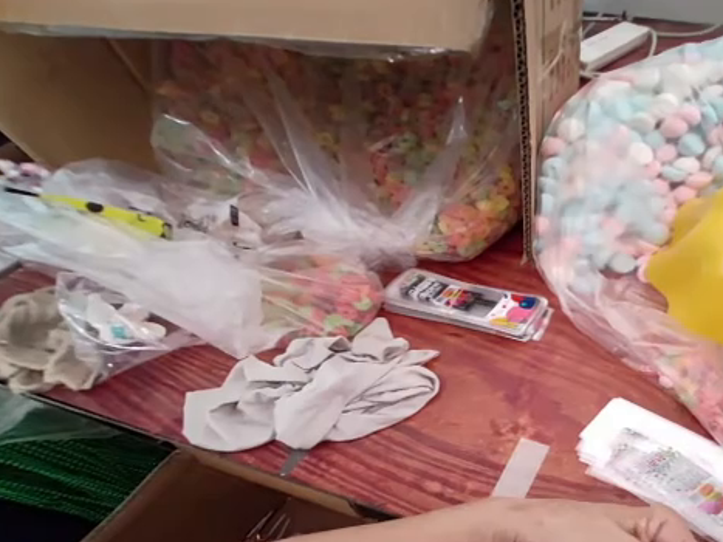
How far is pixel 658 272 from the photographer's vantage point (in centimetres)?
41.3

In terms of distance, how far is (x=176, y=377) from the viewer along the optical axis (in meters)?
0.496

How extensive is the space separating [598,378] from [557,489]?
13.2 centimetres

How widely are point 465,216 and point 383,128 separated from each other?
0.166 meters

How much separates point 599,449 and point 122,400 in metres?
0.418

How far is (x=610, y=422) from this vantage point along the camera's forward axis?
1.063 feet

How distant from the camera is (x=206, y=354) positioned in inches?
20.04

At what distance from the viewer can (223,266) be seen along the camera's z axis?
0.375 m

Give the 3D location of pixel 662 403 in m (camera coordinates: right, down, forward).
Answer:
(0.234, 0.128, 0.326)

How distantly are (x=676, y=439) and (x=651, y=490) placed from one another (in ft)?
0.186

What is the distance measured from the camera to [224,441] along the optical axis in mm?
407

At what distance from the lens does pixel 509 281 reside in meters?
0.493

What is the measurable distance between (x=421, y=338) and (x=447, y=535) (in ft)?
0.862

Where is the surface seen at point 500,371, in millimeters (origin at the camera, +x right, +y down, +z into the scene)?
(113, 107, 400)

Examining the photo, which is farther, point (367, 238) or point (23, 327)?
point (23, 327)

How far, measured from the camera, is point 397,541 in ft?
0.733

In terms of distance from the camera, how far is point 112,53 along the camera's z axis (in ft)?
2.136

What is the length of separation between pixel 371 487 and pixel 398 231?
29.6 cm

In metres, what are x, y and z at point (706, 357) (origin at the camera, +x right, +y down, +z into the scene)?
(0.266, 0.077, 0.323)
